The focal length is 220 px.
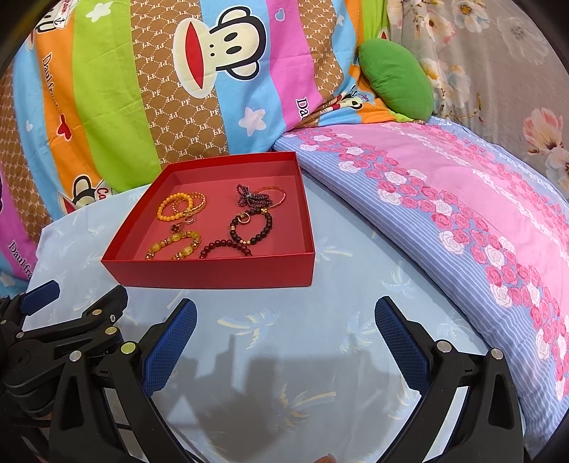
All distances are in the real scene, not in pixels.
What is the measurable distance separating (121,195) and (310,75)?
19.77 inches

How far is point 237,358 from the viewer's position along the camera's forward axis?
16.9 centimetres

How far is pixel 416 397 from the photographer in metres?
0.13

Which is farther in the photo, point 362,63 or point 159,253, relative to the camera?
point 362,63

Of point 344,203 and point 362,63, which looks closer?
point 344,203

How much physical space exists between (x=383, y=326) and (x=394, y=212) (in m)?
0.19

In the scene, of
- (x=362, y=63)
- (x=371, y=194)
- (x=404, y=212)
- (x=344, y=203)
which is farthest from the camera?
(x=362, y=63)

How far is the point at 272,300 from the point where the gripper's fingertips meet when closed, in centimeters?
8.7

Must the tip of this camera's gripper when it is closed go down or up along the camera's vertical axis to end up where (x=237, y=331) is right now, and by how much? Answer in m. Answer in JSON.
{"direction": "down", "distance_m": 0.048}

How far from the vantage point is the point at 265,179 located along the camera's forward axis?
0.38 m

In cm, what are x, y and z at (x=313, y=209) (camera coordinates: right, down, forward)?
(4.1, -4.4, 31.6)

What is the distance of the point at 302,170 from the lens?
0.40 meters

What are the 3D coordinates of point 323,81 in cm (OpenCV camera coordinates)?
(9.7, -40.1, 45.1)

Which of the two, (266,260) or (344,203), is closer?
(266,260)

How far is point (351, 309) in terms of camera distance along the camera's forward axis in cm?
20.0

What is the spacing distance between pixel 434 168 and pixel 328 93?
317mm

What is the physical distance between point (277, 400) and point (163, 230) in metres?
0.27

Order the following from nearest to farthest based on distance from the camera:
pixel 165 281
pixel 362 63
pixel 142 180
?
pixel 165 281
pixel 142 180
pixel 362 63

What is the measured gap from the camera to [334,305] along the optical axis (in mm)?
205

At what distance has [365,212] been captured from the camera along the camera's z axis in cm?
27.7

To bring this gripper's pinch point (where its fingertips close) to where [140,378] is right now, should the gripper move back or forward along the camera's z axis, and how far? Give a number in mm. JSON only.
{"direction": "back", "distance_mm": 79}

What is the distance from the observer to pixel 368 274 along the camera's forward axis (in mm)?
228

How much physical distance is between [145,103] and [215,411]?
47.0 cm

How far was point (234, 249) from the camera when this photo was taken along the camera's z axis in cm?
26.3

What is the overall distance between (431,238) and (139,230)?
0.39 metres

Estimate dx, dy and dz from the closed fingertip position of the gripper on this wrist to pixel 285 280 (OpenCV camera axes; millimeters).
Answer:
(-2, 4, 84)

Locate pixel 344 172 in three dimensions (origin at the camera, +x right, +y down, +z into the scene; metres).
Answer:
(0.091, -0.104, 0.321)
